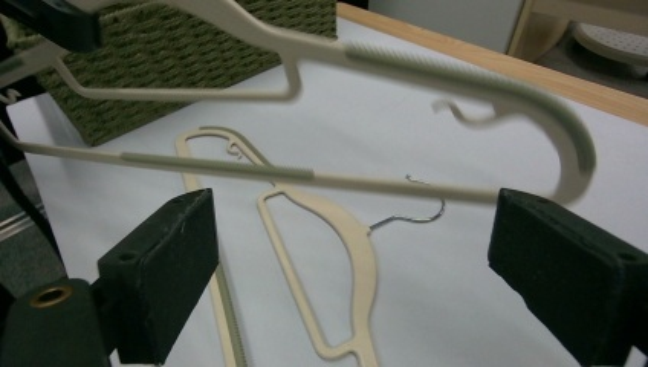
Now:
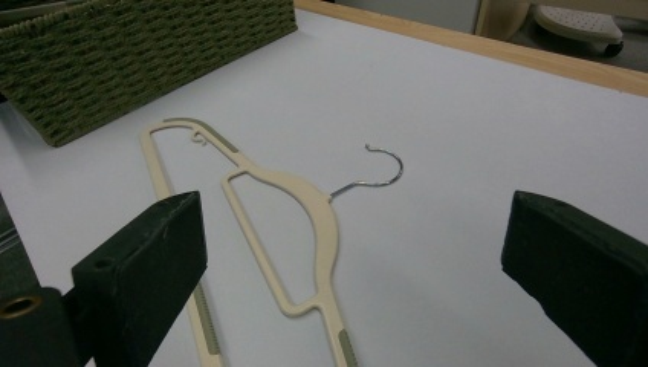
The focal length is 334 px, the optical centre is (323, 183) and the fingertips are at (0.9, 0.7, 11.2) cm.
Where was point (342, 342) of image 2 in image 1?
out of view
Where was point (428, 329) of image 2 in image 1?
out of view
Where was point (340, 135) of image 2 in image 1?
[379, 162]
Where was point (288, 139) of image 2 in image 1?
[325, 161]
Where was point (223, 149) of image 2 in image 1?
[259, 164]
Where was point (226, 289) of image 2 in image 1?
[260, 321]
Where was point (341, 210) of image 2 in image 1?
[380, 245]
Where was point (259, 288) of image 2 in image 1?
[293, 323]
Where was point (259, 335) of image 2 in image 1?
out of view
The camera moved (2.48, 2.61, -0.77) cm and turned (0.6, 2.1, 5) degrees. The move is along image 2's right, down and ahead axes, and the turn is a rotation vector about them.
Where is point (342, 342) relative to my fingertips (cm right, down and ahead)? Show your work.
Match in image 1: out of view, so can't triangulate
Depth by eye ≈ 19.8 cm
Right of the camera ≈ 1.1 cm
Down from the camera ≈ 9.6 cm
Offset = (right, down, depth) - fingertips = (1.1, 9.6, 19.8) - (0.9, 0.7, 11.2) = (0.2, 8.9, 8.6) cm
Would closing now pinch that exact spot? no
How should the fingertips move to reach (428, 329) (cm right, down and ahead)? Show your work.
Match in image 1: out of view, so can't triangulate
Depth by eye ≈ 20.0 cm
Right of the camera ≈ 6.4 cm
Down from the camera ≈ 8.9 cm
Offset = (right, down, depth) - fingertips = (6.4, 8.9, 20.0) - (0.9, 0.7, 11.2) = (5.5, 8.2, 8.8) cm
Would closing now pinch that exact spot? no
